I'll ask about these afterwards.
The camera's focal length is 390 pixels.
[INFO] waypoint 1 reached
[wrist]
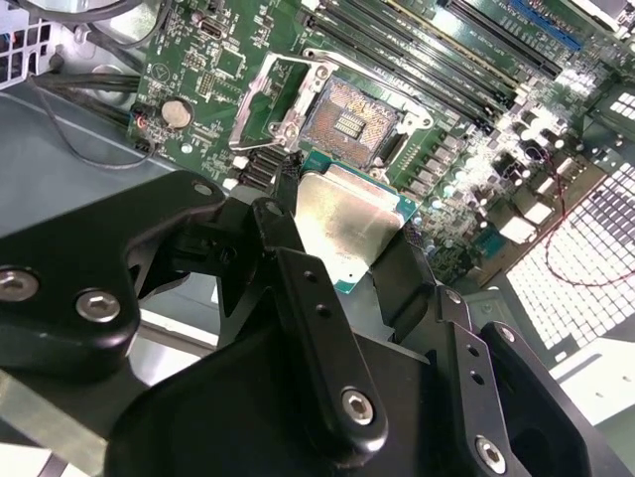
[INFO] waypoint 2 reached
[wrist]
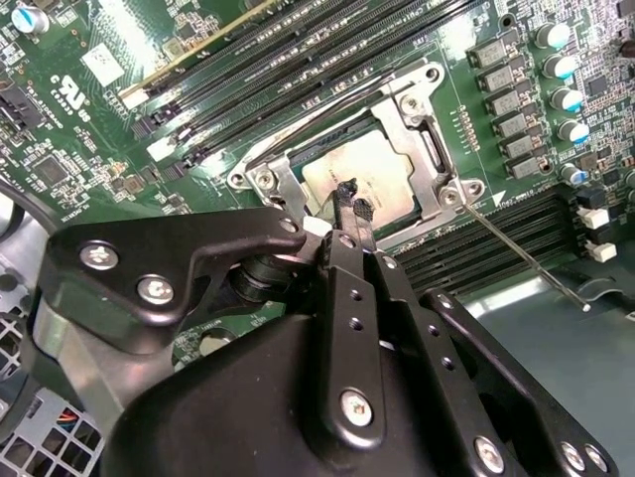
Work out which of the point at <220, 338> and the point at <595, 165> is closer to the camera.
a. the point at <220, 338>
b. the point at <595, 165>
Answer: b. the point at <595, 165>
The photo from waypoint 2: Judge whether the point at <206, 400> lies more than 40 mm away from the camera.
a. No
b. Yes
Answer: b. Yes
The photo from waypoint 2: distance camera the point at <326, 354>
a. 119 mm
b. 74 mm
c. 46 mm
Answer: b. 74 mm
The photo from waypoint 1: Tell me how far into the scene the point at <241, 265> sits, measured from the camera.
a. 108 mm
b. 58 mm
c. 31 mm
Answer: a. 108 mm
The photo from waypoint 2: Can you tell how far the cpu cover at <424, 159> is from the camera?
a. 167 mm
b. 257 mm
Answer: a. 167 mm
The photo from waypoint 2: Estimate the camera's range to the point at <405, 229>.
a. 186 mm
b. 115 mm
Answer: a. 186 mm
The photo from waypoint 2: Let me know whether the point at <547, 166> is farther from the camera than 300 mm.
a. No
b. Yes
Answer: a. No
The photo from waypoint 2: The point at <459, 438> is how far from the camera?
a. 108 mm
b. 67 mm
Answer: b. 67 mm
